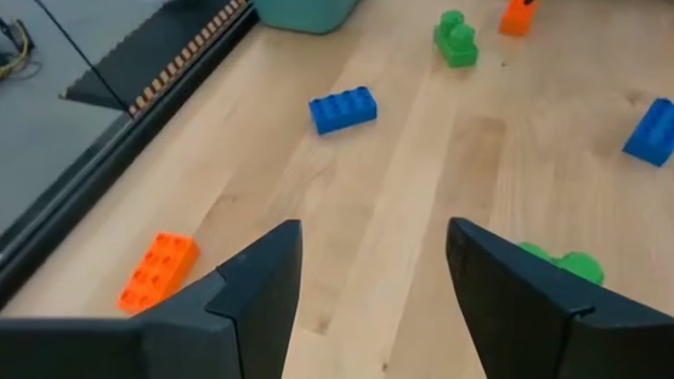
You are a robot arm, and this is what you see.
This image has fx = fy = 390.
Operator: Along the approach axis only, how far from the fingertips to the blue block at (655, 139)?
Robot: About 22.5 cm.
Operator: The orange two-by-four block at (163, 267) on the left side of the tool? (Y/N)
Robot: Y.
Operator: At what distance from the camera does the orange two-by-four block at (163, 267) appear?
Robot: About 29.9 cm.
Operator: What is the lateral distance, with direction, from the gripper tips to the blue block at (655, 139)?
Robot: 25.6 cm to the right.
